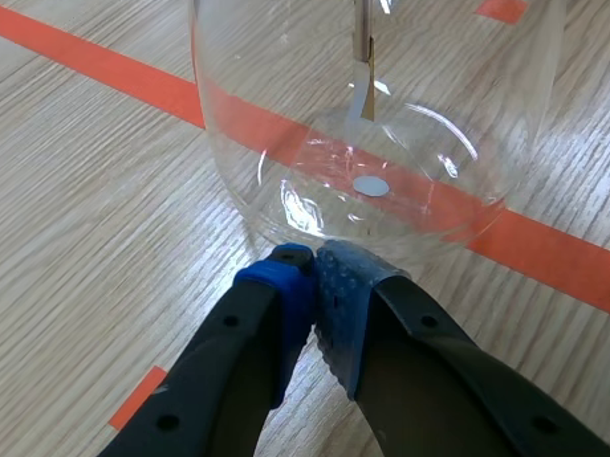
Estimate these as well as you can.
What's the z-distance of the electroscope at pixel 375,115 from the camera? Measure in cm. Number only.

20.0

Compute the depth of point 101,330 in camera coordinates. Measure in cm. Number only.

15.8

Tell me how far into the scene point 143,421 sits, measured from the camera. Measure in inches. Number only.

2.6

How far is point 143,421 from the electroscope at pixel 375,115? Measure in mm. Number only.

158

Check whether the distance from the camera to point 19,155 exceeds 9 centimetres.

yes

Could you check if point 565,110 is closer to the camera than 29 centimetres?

yes

